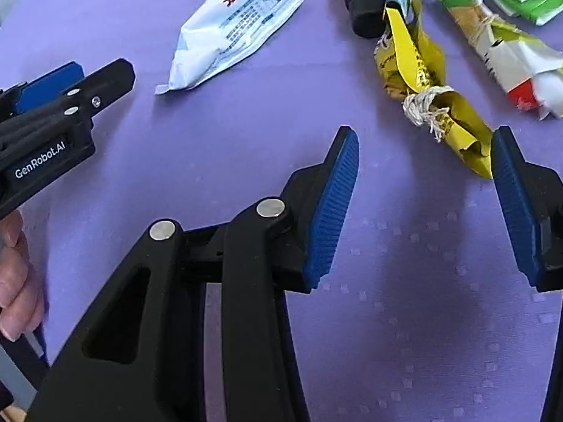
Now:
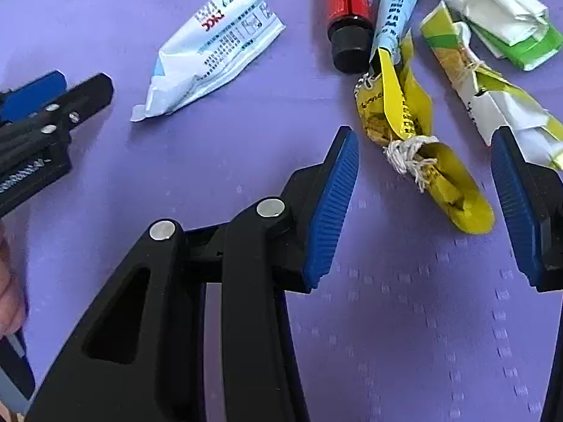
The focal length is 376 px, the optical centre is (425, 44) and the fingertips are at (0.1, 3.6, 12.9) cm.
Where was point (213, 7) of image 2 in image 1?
out of view
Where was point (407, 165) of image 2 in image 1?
[422, 117]
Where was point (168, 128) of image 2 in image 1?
[191, 103]
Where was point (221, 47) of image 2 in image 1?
[242, 22]
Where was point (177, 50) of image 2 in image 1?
[199, 26]
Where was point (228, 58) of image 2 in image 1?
[249, 32]
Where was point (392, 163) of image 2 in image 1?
[408, 117]
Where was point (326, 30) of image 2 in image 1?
out of view
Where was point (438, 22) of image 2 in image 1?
out of view
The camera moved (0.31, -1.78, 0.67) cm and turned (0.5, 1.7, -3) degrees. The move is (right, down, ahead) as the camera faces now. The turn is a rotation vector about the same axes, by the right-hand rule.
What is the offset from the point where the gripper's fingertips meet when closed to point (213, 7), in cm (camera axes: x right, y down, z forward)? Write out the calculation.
In image 1: out of view, so can't triangulate
Estimated depth ≈ 17.0 cm
Right of the camera ≈ -10.9 cm
Down from the camera ≈ -1.9 cm
From the fingertips = (right, down, depth) − fingertips = (-10.9, -1.9, 17.0) − (0.1, 3.6, 12.9) = (-11.0, -5.5, 4.1) cm
Between the fingers? no
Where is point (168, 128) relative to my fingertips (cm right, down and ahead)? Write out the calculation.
In image 1: (191, 103)
Lens distortion: too large to triangulate
Estimated depth ≈ 15.8 cm
Right of the camera ≈ -13.4 cm
Down from the camera ≈ 4.4 cm
From the fingertips = (right, down, depth) − fingertips = (-13.4, 4.4, 15.8) − (0.1, 3.6, 12.9) = (-13.5, 0.8, 2.9) cm
Between the fingers? no
